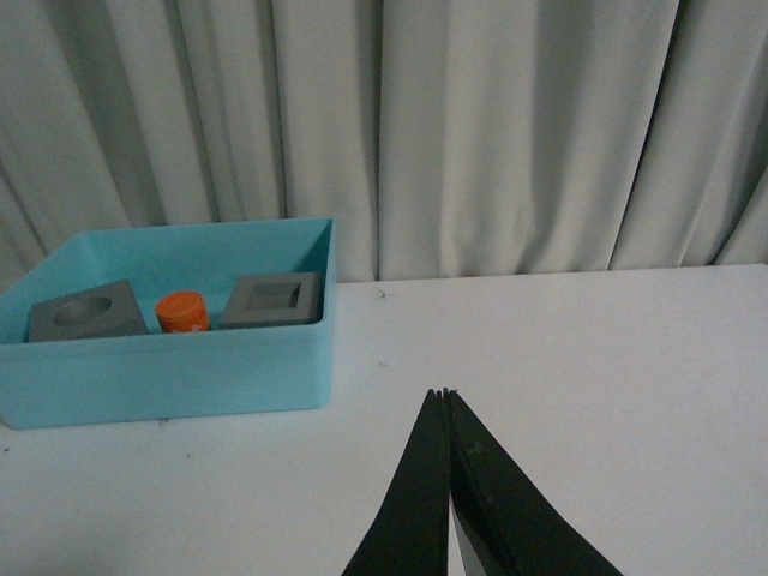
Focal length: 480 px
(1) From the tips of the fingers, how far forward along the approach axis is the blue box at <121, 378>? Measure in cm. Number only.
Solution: 24.3
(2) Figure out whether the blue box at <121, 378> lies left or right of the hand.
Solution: left
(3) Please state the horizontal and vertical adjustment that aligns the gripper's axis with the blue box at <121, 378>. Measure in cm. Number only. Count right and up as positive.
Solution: -23.7, -20.1
